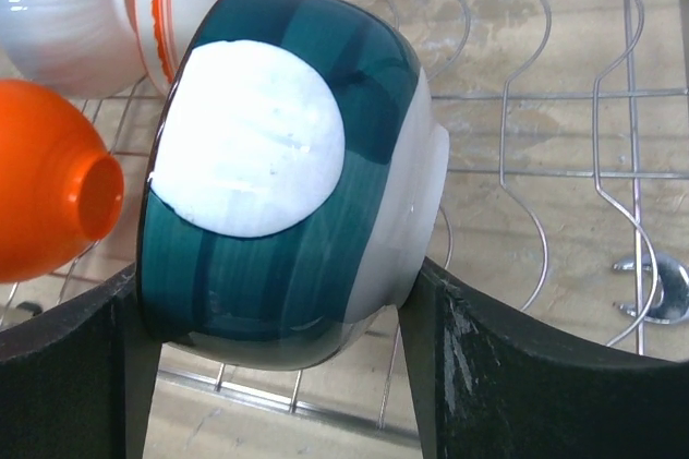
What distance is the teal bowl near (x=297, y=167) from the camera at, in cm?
9.3 centimeters
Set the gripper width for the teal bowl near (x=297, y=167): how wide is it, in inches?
2.5 inches
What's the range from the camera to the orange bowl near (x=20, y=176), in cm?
21.0 centimeters
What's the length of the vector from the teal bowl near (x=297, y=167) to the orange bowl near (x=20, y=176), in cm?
16.8 centimeters
